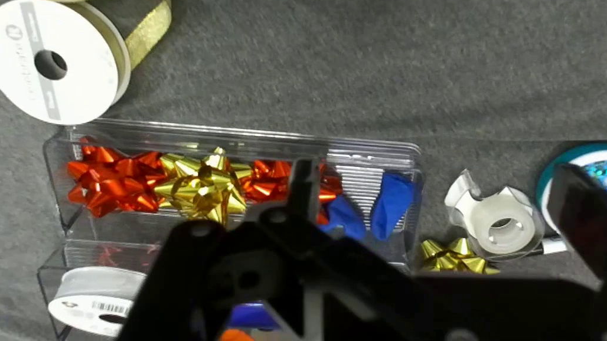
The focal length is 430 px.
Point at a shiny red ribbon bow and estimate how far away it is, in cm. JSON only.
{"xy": [117, 177], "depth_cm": 29.6}
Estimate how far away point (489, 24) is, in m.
0.282
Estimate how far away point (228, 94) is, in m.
0.300
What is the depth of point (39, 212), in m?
0.345
